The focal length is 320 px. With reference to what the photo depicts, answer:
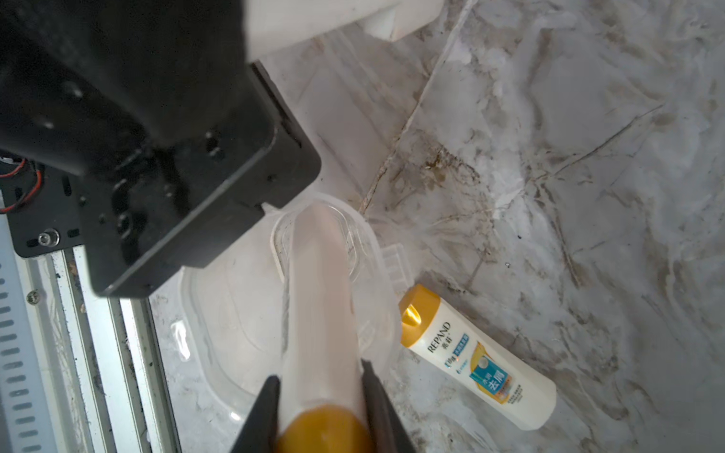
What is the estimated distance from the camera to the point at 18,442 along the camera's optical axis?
9.49 inches

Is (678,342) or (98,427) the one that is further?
(678,342)

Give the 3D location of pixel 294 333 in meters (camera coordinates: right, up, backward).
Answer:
(-0.020, -0.028, -0.092)

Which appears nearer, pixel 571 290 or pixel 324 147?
pixel 324 147

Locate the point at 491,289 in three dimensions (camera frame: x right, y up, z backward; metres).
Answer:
(0.096, -0.044, -0.264)

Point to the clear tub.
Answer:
(226,322)

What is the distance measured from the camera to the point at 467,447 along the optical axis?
272 millimetres

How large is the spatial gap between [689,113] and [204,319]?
392mm

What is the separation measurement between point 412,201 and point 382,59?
10.4cm

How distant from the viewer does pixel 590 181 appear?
0.862 feet

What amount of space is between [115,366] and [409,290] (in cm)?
24.4

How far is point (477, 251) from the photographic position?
0.855ft

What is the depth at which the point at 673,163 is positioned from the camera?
0.267 meters

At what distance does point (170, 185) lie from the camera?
0.080 m

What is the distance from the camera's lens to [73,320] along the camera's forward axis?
0.786 ft

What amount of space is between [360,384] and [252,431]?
2.8cm

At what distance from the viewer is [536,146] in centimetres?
25.8
